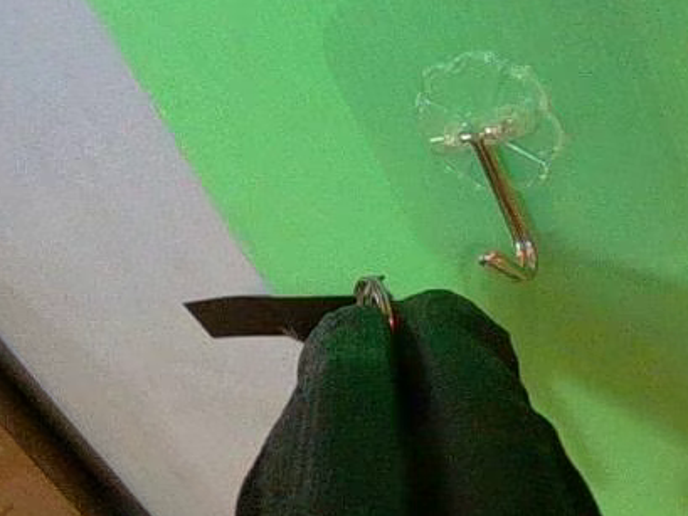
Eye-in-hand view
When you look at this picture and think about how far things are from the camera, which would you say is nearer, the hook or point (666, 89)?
point (666, 89)
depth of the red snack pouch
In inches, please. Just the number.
not in view
